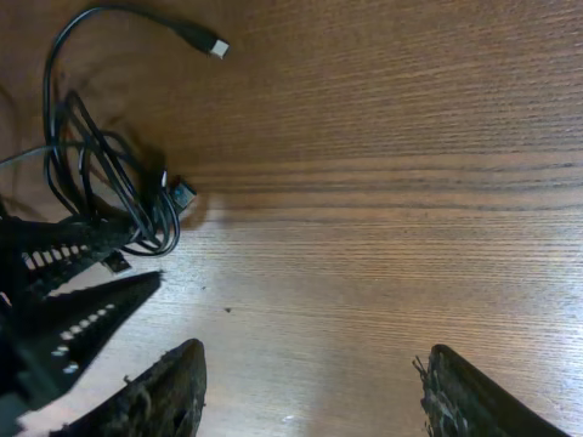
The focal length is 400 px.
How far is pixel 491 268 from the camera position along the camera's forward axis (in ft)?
0.65

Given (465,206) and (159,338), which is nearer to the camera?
(465,206)

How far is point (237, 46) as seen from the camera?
0.20m

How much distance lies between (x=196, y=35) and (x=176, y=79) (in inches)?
1.12

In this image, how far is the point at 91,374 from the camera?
0.41 metres

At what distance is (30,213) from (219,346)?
0.19m

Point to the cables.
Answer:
[117, 182]

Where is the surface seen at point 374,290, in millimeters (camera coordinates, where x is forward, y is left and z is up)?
(233, -50, -43)

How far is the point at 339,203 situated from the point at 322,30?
3.45 inches

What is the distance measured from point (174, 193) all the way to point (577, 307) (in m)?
0.24

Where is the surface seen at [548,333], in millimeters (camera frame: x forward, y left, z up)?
(202, -139, -62)

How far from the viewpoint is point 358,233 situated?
8.72 inches

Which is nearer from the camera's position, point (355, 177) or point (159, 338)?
point (355, 177)

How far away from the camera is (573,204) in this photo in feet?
0.56

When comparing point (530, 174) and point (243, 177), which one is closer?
point (530, 174)

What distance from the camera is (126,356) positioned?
37.0 cm

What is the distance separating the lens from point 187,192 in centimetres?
25.4

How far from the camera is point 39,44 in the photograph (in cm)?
25.3
